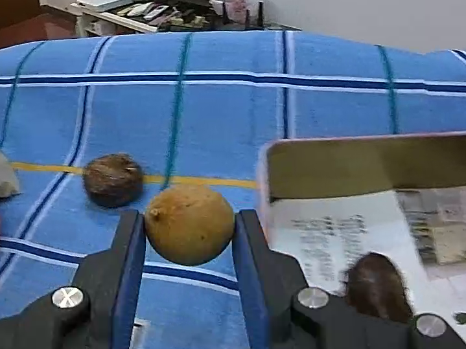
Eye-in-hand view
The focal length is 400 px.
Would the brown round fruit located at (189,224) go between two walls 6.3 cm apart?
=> Yes
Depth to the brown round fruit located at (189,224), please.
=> 11.0 cm
